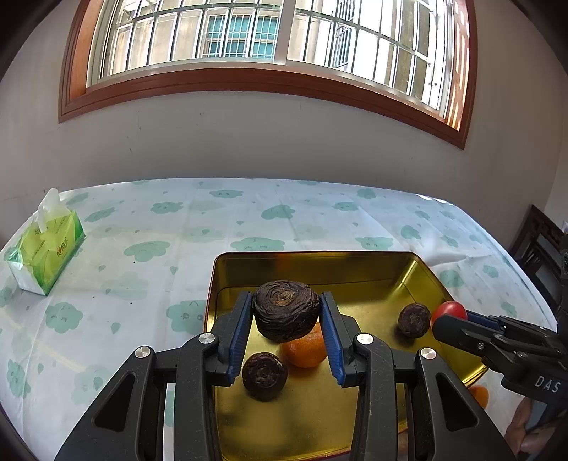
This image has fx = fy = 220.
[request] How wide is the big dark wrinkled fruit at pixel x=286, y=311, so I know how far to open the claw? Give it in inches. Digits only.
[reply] 1.4
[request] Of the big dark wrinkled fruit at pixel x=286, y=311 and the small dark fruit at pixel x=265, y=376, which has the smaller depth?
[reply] big dark wrinkled fruit
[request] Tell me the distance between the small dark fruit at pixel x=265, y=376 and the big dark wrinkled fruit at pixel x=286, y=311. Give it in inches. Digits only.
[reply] 2.7
